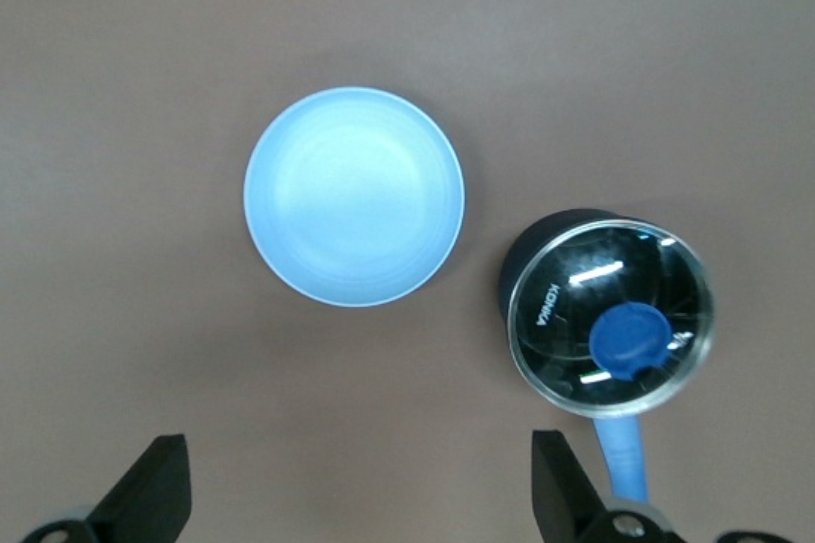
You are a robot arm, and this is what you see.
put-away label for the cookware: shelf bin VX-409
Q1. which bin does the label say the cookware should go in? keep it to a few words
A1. bin VX-409

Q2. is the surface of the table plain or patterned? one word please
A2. plain

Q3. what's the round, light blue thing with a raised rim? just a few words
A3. a light blue plate

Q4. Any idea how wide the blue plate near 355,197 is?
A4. Approx. 8.0 in.

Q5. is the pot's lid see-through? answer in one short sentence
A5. yes, the lid is see-through.

